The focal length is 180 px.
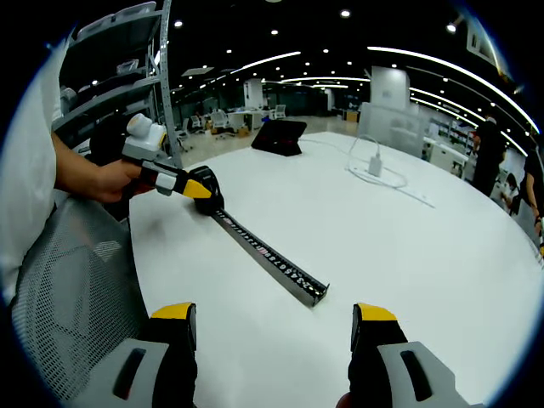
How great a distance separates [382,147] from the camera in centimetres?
78.5

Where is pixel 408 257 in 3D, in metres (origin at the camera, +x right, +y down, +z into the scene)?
(0.214, 0.066, 0.224)

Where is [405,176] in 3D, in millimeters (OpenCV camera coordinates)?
(438, -136, 476)

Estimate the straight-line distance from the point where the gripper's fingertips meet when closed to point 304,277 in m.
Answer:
0.084

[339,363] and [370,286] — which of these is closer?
[339,363]

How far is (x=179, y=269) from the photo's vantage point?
0.231 metres

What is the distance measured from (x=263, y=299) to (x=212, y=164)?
0.517m

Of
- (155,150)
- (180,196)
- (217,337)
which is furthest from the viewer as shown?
(180,196)

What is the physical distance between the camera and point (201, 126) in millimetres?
4701

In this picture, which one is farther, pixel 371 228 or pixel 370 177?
pixel 370 177

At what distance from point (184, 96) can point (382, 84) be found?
6.103 metres

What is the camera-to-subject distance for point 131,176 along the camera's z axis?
21.6cm

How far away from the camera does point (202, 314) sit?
0.176 m

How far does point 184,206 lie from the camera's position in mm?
373

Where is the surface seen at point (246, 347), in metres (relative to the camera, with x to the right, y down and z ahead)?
(-0.028, 0.132, 0.146)

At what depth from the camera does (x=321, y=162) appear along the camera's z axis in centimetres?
54.6

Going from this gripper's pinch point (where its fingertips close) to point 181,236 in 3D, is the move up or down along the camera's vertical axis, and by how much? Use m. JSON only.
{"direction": "up", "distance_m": 0.026}

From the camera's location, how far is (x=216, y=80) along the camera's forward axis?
448.5 cm

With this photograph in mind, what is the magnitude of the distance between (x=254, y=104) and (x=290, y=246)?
6.097m

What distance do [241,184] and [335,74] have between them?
653.1 cm

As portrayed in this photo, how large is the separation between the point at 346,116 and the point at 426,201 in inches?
228.69

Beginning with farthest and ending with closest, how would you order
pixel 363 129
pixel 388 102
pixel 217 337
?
pixel 388 102
pixel 363 129
pixel 217 337

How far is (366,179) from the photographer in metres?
0.445

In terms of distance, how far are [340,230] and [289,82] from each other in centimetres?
650.3

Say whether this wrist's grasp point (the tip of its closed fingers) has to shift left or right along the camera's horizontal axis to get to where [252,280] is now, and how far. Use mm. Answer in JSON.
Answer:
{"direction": "left", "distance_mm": 32}

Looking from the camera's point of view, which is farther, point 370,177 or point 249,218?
point 370,177

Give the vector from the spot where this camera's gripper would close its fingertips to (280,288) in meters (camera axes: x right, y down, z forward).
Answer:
(0.003, 0.025, 0.081)
